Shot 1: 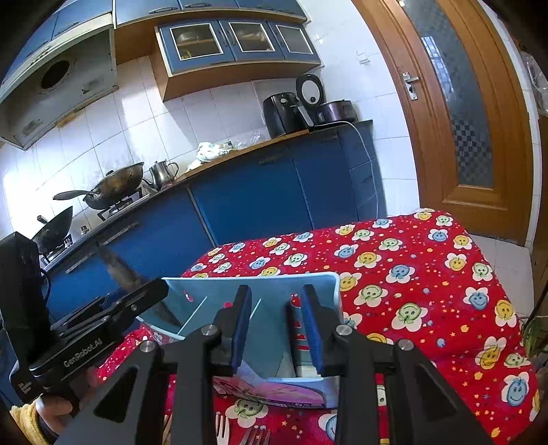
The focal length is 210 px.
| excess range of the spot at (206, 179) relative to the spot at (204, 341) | 62.9 cm |
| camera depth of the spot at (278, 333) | 16.5 cm |
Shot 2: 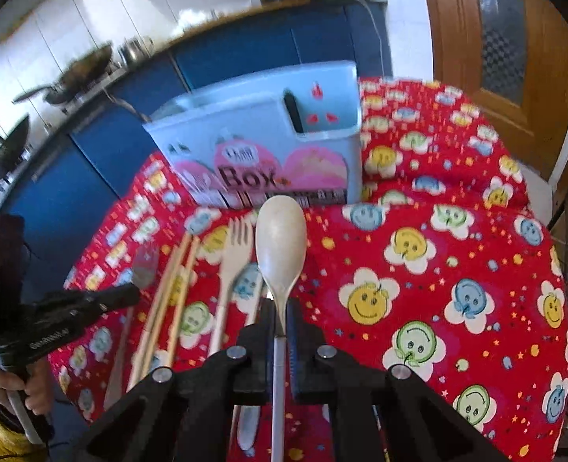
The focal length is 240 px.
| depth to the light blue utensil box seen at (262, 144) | 17.2 cm |
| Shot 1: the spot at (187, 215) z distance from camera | 68.5 cm |
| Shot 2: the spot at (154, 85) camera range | 54.9 cm |
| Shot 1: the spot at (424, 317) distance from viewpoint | 16.2 cm |
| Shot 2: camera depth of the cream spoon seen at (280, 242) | 13.1 cm |
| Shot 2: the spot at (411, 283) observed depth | 14.3 cm |
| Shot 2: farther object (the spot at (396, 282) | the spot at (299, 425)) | the spot at (396, 282) |
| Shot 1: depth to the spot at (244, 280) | 15.9 cm |
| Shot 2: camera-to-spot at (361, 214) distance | 19.0 cm |
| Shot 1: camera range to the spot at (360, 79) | 103.2 cm |
